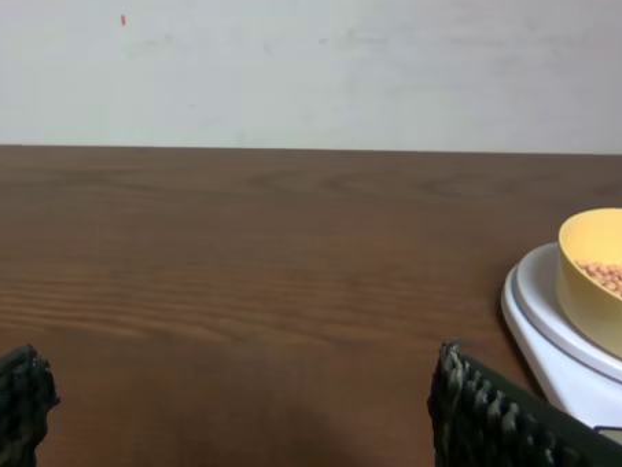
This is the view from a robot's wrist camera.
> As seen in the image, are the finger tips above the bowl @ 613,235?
no
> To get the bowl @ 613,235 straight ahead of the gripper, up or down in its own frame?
down
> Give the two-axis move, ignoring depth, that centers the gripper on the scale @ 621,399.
right by 0.210 meters; down by 0.126 meters
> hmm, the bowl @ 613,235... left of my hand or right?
right
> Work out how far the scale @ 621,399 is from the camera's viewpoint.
0.246 meters
